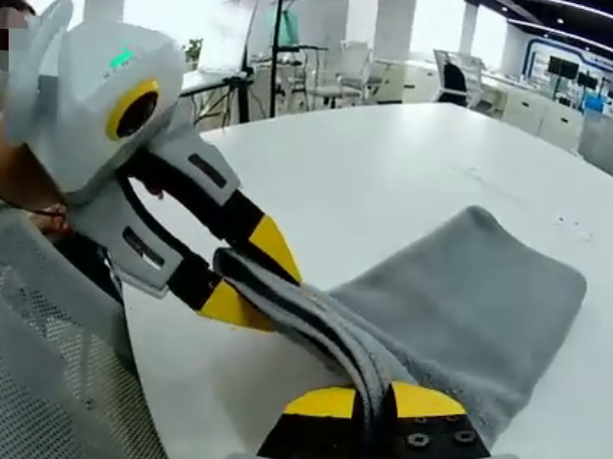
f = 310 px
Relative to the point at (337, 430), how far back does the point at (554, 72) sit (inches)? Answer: 140.0
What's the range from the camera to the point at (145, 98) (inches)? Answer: 4.1
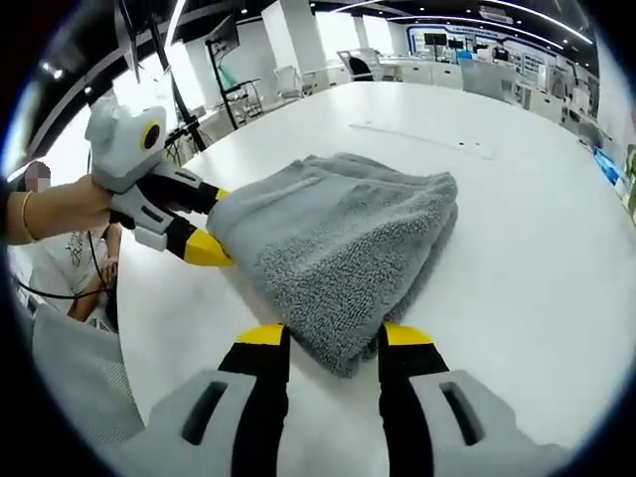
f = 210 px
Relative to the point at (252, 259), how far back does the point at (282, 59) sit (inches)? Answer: 117.6
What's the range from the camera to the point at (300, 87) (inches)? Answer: 103.0
